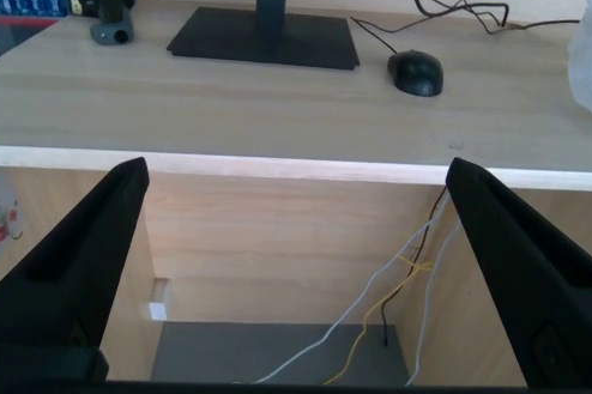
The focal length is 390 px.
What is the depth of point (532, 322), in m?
0.087
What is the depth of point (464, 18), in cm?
68.9
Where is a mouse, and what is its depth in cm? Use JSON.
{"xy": [414, 66], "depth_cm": 41.2}
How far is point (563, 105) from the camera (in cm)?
41.0
